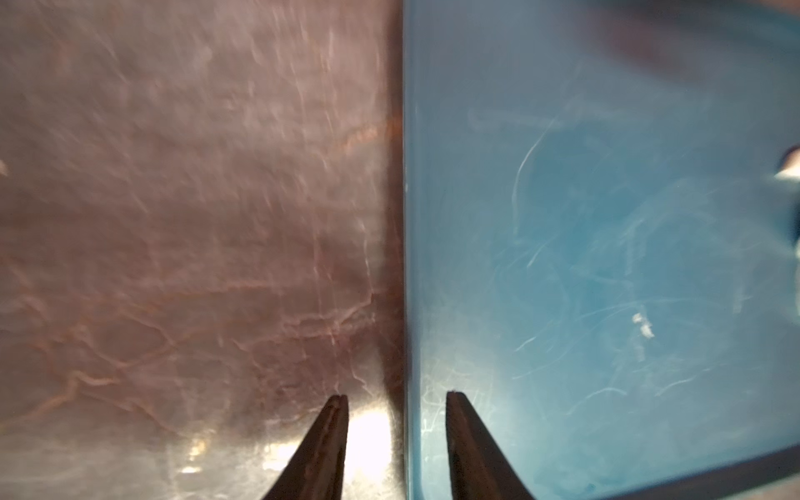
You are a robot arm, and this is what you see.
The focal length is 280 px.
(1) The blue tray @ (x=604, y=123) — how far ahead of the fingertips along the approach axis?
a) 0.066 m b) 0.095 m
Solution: b
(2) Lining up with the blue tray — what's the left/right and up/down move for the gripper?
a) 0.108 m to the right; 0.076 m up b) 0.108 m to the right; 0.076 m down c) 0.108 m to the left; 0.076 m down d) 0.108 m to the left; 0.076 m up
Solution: a
